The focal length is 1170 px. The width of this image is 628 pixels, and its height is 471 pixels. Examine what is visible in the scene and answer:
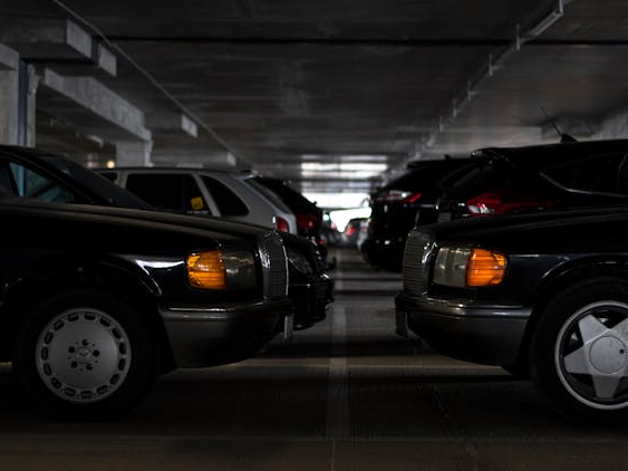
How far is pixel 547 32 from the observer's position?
21.4 meters

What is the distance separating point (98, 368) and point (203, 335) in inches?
21.3

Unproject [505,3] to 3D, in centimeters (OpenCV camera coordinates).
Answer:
(312, -376, 1894)

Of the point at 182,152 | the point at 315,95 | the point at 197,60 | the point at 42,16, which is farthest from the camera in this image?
the point at 182,152

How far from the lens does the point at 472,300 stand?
593 cm

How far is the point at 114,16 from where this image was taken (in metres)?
20.4

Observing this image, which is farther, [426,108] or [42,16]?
[426,108]

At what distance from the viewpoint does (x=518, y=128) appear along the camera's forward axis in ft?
129

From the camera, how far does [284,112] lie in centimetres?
3477

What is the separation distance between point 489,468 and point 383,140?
38983 mm

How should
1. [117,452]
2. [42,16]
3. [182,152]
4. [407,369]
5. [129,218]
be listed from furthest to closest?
[182,152]
[42,16]
[407,369]
[129,218]
[117,452]

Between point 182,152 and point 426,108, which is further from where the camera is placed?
point 182,152

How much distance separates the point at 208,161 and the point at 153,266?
4848 cm

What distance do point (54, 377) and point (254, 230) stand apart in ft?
4.65

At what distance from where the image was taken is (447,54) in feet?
78.7

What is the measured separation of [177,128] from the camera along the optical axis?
37.1m

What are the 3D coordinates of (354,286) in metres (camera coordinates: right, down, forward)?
(0.64, 0.80, 18.49)

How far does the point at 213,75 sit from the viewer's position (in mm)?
27353

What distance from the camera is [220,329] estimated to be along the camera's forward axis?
5836mm

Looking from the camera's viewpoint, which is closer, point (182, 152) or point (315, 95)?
point (315, 95)

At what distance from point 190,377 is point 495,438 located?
2643 mm

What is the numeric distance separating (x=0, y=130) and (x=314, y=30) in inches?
250

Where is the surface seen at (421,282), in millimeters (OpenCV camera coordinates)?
(603, 267, 6569)
